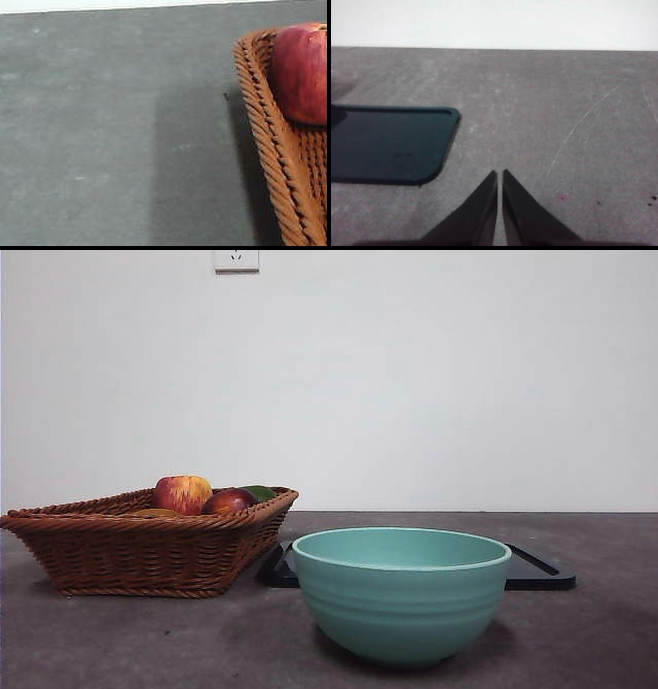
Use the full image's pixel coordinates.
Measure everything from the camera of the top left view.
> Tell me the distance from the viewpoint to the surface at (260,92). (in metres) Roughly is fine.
About 0.34 m
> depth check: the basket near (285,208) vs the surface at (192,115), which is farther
The surface at (192,115)
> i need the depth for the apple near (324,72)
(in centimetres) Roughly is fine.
About 37 cm
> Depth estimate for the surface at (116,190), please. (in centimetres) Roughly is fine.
About 36 cm
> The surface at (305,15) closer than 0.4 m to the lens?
No
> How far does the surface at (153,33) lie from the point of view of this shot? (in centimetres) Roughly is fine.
About 65 cm
